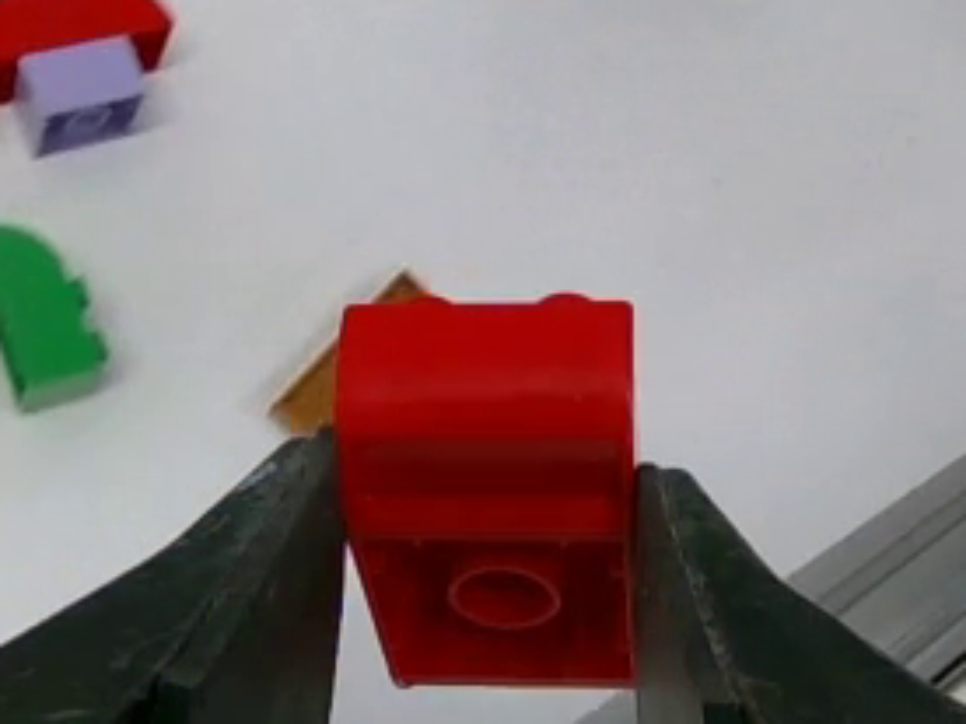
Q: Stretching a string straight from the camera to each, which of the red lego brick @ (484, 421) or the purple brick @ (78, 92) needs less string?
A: The red lego brick
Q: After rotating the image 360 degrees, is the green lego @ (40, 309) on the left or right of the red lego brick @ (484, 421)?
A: Left
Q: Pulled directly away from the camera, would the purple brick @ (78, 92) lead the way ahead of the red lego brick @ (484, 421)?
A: Yes
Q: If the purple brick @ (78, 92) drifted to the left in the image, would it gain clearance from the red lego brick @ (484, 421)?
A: Yes
